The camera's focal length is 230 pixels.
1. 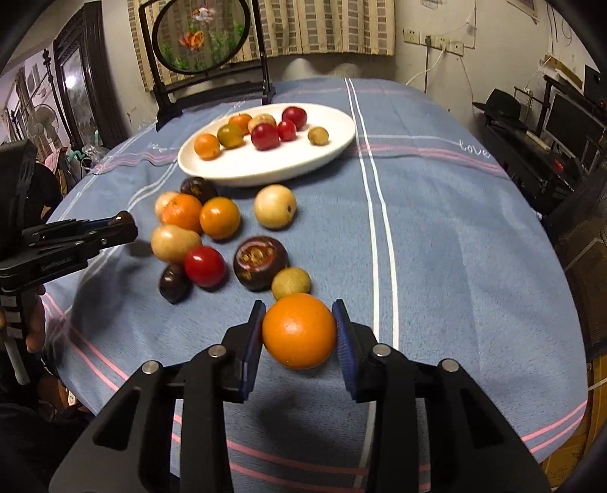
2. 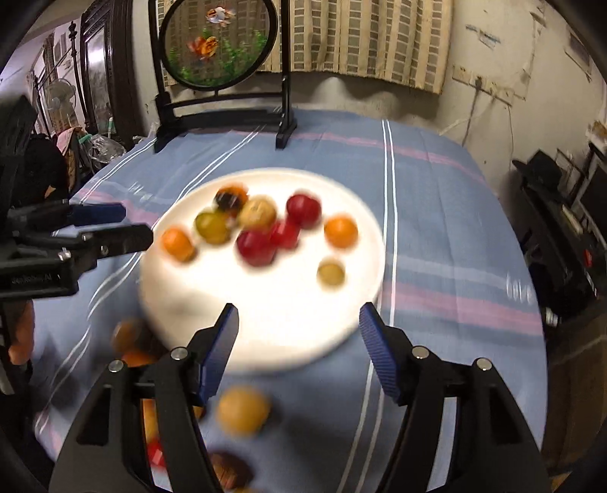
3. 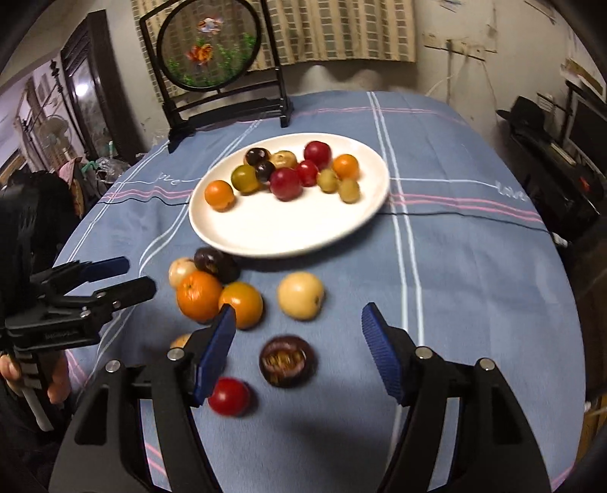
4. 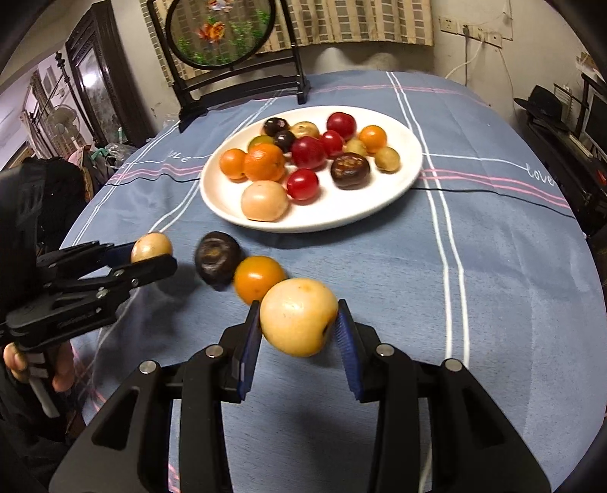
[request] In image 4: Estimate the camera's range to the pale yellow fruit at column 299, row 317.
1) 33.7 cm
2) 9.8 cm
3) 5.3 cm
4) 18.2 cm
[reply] 2) 9.8 cm
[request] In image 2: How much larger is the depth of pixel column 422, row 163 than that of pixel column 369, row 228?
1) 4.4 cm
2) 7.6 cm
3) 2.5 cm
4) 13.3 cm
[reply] 4) 13.3 cm
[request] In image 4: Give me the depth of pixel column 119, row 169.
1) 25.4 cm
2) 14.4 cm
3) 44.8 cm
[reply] 3) 44.8 cm
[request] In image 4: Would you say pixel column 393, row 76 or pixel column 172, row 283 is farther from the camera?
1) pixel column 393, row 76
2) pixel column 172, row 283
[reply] 1) pixel column 393, row 76
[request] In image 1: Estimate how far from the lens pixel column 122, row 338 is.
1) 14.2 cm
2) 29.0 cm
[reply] 1) 14.2 cm
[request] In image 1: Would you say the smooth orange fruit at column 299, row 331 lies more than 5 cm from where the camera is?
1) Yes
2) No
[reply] 1) Yes
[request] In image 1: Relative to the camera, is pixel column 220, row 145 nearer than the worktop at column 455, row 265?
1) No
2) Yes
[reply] 1) No
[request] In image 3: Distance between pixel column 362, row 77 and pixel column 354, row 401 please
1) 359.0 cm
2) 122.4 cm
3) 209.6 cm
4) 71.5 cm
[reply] 2) 122.4 cm
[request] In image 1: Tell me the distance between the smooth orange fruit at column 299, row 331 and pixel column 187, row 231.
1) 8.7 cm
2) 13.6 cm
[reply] 2) 13.6 cm
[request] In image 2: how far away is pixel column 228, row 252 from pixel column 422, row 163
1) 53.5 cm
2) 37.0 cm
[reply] 2) 37.0 cm
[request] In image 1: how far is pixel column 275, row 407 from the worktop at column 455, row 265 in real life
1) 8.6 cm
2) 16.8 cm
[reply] 2) 16.8 cm
